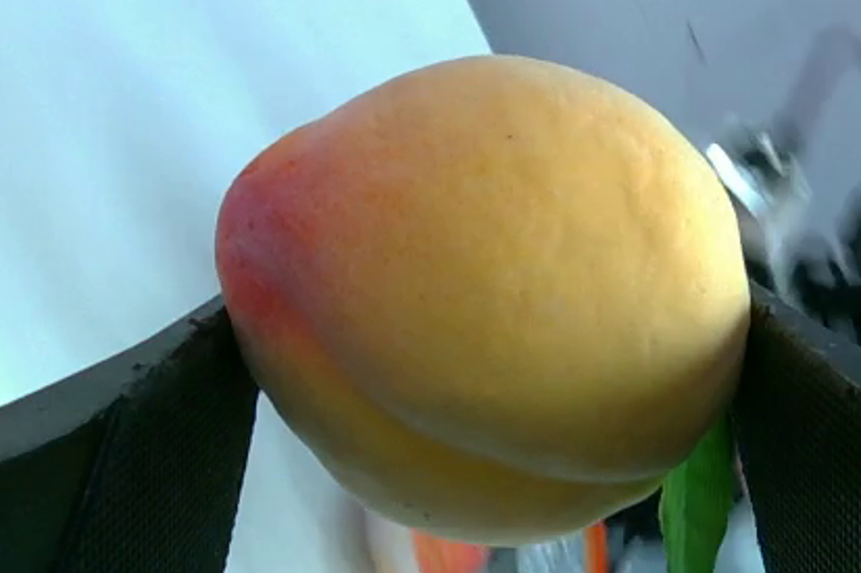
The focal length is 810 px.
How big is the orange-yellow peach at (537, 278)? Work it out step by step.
Real size ≈ 7.1 cm
Opposite edges: (277, 409), (719, 188)
Size in pixels = √((719 - 277)² + (409 - 188)²) = 494 px
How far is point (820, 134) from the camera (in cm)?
73.7
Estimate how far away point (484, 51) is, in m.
0.75
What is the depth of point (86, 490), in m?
0.08
